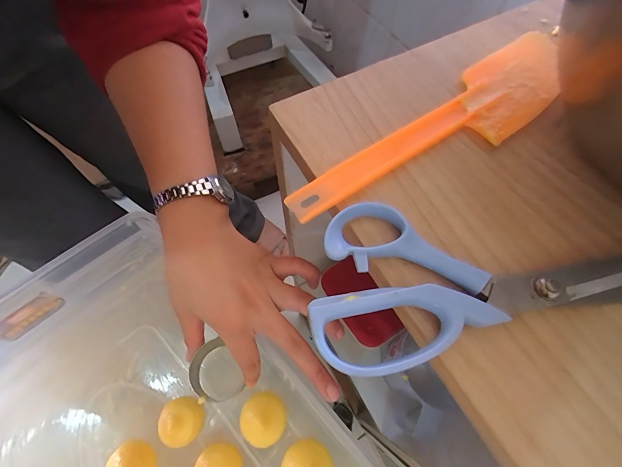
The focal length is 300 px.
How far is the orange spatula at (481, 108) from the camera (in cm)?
19.3
